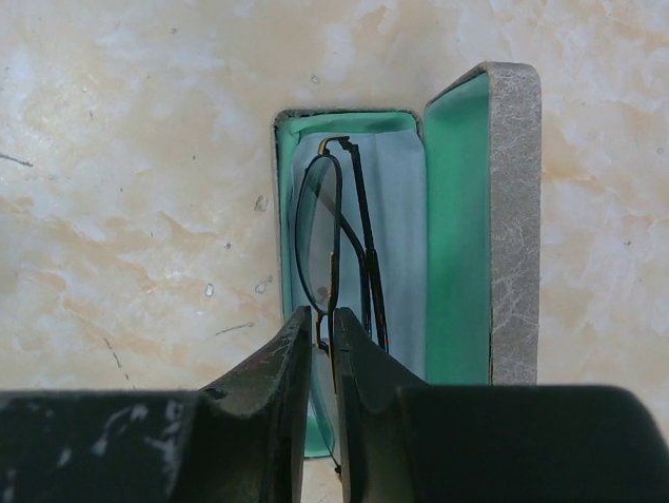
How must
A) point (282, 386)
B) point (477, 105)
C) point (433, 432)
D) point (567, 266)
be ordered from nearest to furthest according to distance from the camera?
point (433, 432) < point (282, 386) < point (477, 105) < point (567, 266)

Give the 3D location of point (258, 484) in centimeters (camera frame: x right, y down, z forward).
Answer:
(-1.1, 3.3, 5.8)

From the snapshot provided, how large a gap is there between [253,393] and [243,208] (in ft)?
0.43

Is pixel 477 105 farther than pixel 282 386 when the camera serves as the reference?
Yes

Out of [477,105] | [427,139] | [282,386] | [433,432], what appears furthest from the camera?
[427,139]

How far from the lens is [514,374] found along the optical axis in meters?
0.13

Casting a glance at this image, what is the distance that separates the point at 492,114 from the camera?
117mm

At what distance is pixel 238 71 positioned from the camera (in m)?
0.18

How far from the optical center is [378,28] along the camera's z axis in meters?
0.19

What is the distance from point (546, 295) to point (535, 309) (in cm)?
10.7

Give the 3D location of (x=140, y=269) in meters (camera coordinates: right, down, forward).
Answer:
(-0.089, 0.008, 0.188)

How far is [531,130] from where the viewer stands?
11.8 cm

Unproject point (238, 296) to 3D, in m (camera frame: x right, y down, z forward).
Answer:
(-0.046, 0.022, 0.196)

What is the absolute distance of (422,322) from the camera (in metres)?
0.19

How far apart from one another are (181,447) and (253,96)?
178mm

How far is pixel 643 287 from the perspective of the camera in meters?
0.23

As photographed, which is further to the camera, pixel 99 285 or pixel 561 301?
pixel 561 301

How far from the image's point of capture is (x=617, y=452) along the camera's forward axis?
0.03m

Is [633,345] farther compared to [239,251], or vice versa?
[633,345]

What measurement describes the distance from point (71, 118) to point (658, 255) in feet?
0.99

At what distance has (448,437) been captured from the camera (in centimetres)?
3.2

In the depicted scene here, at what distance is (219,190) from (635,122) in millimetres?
215

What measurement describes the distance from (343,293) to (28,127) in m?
0.15
